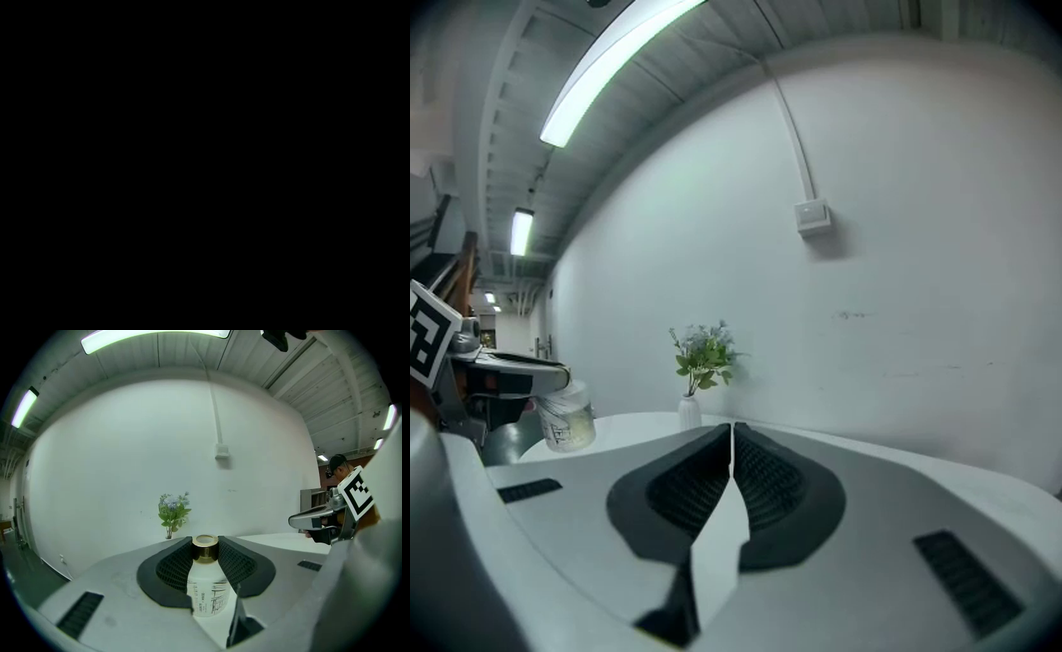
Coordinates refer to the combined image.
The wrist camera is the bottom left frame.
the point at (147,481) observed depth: 19.7 in.
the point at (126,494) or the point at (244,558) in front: The point at (244,558).
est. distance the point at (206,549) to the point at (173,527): 14.2 in.
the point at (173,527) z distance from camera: 15.8 in.
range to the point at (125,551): 17.3 in.
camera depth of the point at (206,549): 3.4 in.
